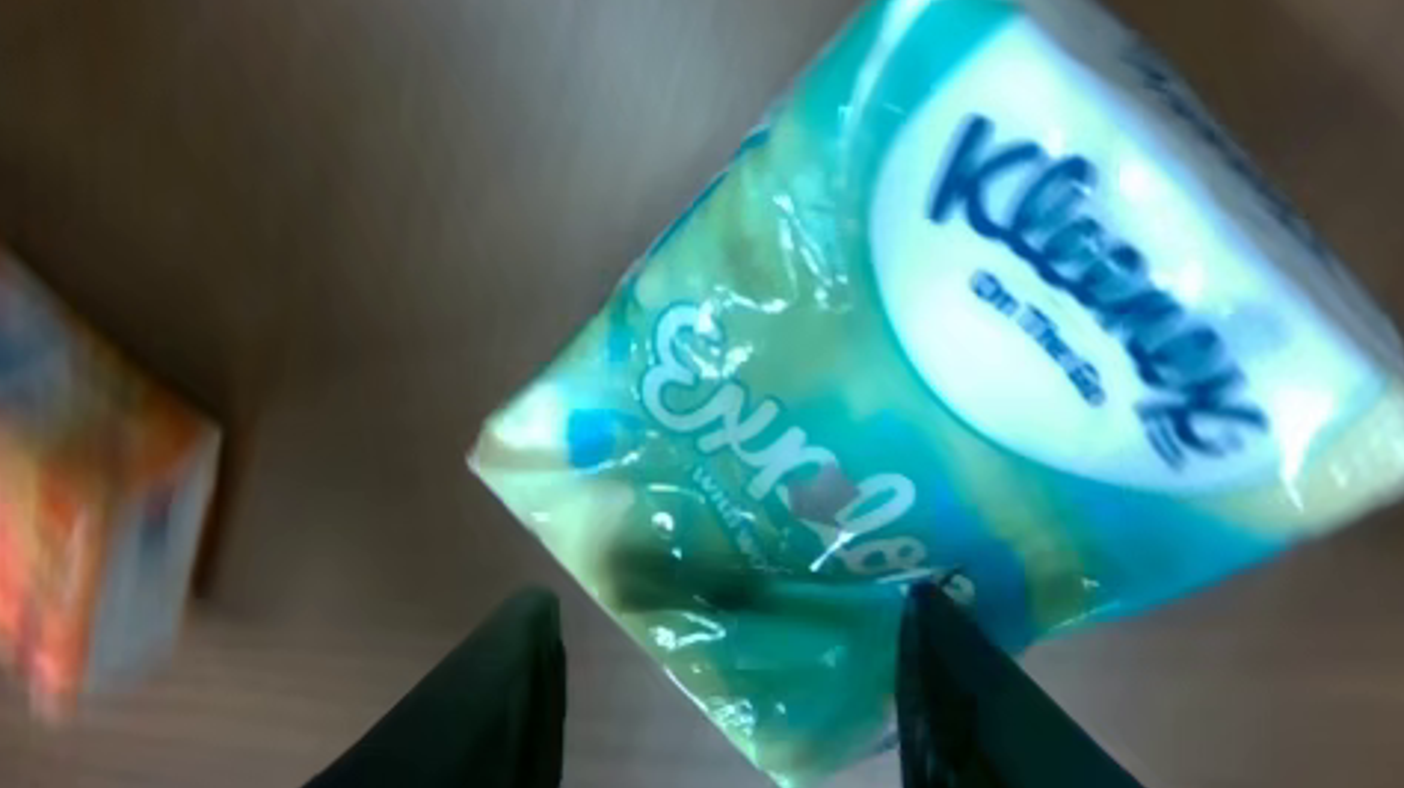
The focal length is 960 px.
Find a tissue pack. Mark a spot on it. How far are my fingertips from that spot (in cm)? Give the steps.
Where the fingertips would meet: at (729, 628), depth: about 9.5 cm
Tissue pack: at (978, 342), depth: about 7.4 cm
Forward = object depth - fingertip depth = 7.4 - 9.5 = -2.1 cm
Right of the fingertips: about 1.9 cm
Down from the fingertips: about -3.0 cm
Distance = sqrt(forward^2 + right^2 + down^2) = sqrt((-2.1)^2 + 1.9^2 + (-3.0)^2) = 4.1 cm
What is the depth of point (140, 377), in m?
0.164
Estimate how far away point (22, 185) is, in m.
0.170
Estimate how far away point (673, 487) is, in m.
0.090
